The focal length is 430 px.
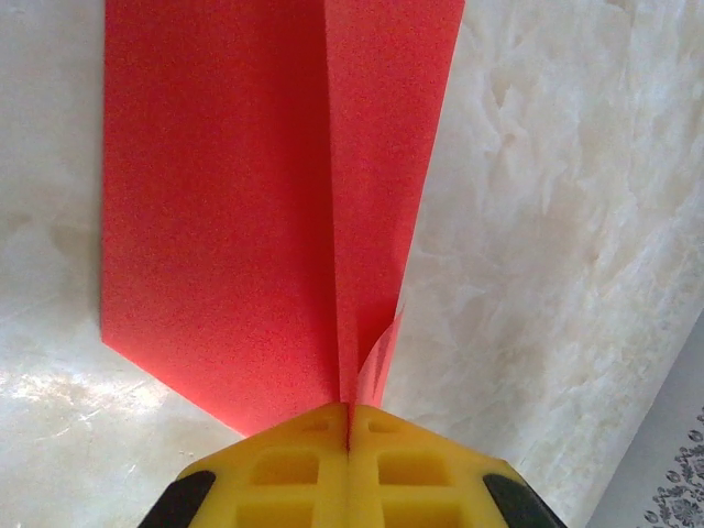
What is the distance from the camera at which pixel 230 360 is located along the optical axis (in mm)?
124

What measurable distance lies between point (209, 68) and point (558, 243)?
198 mm

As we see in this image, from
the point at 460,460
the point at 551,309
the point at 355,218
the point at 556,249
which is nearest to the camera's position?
the point at 460,460

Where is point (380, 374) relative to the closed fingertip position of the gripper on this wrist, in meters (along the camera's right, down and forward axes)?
(0.013, 0.008, 0.076)

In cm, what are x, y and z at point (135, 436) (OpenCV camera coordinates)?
(-5.6, 4.5, 11.6)

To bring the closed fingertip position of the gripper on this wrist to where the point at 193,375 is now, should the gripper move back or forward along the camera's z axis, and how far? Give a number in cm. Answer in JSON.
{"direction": "forward", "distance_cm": 2.5}

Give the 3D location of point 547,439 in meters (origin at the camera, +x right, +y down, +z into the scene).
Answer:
(0.154, 0.131, 0.326)

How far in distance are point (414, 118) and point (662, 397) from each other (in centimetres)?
62.9

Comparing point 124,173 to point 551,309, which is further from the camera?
point 551,309

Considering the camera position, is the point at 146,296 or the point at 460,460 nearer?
the point at 460,460

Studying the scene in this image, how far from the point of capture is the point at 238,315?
12.0cm

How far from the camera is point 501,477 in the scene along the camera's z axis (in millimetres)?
62

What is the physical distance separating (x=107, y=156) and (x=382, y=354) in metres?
0.114

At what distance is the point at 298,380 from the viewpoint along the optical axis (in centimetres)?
14.1

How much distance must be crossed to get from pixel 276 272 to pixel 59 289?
0.171ft

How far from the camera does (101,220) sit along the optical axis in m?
0.093

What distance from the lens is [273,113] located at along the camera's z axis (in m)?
0.107

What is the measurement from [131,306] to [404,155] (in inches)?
3.54

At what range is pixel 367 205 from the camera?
0.443 ft

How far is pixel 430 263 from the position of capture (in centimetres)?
16.8

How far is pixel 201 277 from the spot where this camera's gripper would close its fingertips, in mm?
52

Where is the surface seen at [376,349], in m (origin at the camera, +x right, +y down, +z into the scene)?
(0.012, 0.030, 0.162)

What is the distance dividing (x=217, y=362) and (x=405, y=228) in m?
0.075

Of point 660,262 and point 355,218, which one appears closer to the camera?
point 355,218

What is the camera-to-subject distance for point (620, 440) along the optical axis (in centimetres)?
49.1

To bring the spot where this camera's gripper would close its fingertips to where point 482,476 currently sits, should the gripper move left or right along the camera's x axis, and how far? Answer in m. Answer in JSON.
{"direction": "right", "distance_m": 0.019}

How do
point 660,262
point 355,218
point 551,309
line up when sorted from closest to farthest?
1. point 355,218
2. point 551,309
3. point 660,262
